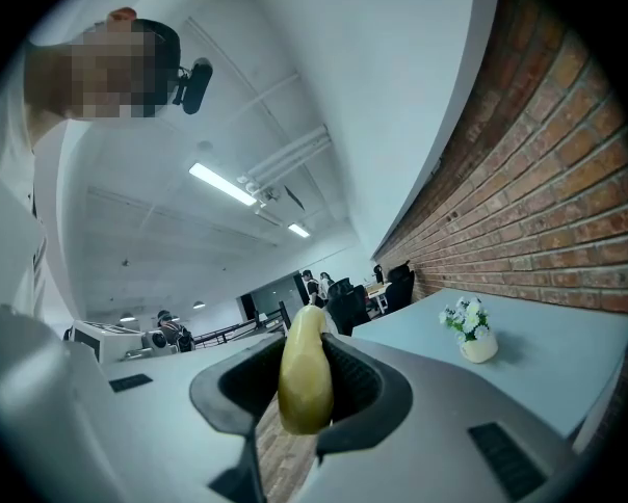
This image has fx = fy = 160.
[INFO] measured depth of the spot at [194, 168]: 1.40 meters
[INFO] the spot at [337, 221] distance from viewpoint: 5.16 meters
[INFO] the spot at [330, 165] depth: 2.66 meters
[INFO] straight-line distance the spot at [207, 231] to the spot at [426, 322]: 4.11 meters
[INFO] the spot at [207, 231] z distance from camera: 3.23 meters
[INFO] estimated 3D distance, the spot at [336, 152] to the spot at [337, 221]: 3.31 meters
